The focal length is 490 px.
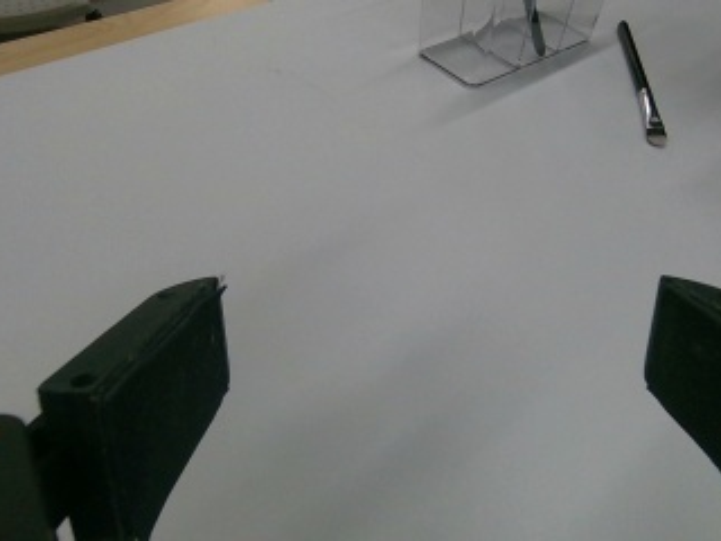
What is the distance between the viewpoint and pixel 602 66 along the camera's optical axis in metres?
0.334

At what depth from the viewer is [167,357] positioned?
0.075 meters

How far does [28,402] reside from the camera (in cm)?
18.5

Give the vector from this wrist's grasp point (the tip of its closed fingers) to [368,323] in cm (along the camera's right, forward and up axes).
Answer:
(-1.2, 9.2, -1.5)

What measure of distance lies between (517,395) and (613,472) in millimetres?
41

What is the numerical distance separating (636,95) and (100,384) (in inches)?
13.89

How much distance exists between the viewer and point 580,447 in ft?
0.556

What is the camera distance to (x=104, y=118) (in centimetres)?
29.7

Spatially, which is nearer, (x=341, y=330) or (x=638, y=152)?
(x=341, y=330)

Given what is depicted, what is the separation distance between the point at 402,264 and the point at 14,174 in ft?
0.692

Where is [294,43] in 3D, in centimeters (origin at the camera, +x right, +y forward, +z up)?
(-4.7, 35.2, 16.3)

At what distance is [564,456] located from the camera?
6.61 inches

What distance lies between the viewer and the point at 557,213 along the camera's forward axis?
0.244 metres

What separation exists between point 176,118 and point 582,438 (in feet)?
0.895

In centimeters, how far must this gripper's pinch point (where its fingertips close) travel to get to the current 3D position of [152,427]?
6.3

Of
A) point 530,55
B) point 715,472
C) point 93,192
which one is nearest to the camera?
point 715,472

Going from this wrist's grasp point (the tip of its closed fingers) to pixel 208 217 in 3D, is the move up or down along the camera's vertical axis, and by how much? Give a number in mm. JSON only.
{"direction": "up", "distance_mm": 33}

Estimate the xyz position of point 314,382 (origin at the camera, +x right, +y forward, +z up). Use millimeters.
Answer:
(-17, 188, -42)

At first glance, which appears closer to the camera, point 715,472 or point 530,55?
point 715,472

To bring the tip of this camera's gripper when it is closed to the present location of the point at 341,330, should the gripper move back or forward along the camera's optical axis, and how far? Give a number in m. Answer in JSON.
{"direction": "forward", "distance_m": 0.090}

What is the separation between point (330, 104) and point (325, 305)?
15.1 centimetres

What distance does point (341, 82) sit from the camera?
321 millimetres

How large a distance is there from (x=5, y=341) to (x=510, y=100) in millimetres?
294

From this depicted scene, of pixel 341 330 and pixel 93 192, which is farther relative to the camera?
pixel 93 192

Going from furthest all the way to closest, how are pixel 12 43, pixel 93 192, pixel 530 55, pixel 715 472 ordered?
pixel 12 43 > pixel 530 55 > pixel 93 192 > pixel 715 472

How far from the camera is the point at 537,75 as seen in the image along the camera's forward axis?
32.6cm

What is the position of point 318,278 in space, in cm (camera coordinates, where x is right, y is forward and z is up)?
(-1.8, 22.0, -0.3)
